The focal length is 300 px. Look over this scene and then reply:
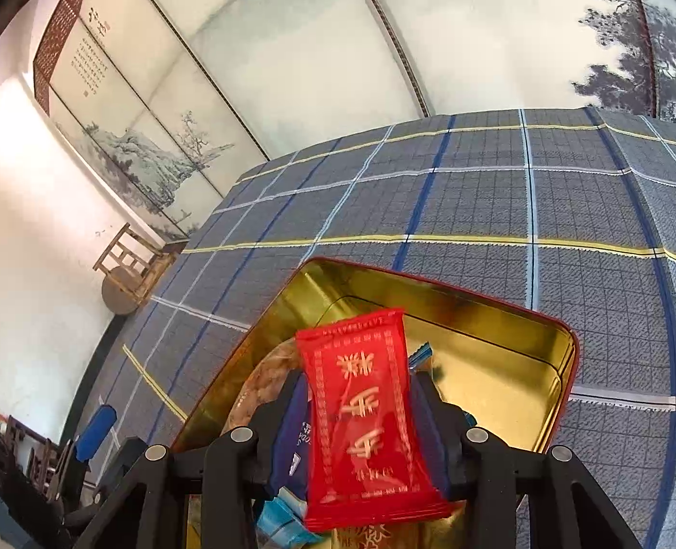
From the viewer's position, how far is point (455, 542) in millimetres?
91

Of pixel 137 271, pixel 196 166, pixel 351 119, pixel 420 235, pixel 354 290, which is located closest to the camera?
pixel 354 290

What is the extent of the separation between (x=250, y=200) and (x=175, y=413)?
1.263 feet

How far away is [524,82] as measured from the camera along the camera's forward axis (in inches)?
14.99

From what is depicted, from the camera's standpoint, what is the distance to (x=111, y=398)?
34.6 cm

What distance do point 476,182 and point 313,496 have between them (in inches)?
11.10

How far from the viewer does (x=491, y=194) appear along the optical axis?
0.779 ft

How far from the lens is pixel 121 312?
2214 mm

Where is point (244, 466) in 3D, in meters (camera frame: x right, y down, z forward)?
(-0.025, 0.048, 0.061)

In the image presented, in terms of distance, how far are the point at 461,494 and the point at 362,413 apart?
0.175ft

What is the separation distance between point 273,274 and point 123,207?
9.898 feet

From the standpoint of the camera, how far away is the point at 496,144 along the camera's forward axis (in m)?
0.286

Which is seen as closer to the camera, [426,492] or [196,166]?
[426,492]

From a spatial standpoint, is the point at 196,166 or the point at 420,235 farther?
the point at 196,166

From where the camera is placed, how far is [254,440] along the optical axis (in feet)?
0.226

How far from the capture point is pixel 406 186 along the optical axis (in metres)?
0.303

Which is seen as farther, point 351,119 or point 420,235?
point 351,119

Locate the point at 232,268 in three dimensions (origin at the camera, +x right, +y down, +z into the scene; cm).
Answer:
(-13.6, -0.9, 36.8)

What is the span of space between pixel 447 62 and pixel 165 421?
2.308 ft

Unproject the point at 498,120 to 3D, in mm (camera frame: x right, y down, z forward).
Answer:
(214, -218, 323)

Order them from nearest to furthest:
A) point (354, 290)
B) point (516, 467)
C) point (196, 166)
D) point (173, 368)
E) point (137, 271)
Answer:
point (516, 467) → point (354, 290) → point (173, 368) → point (196, 166) → point (137, 271)

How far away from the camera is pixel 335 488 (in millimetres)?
88

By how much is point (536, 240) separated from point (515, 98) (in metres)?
0.438
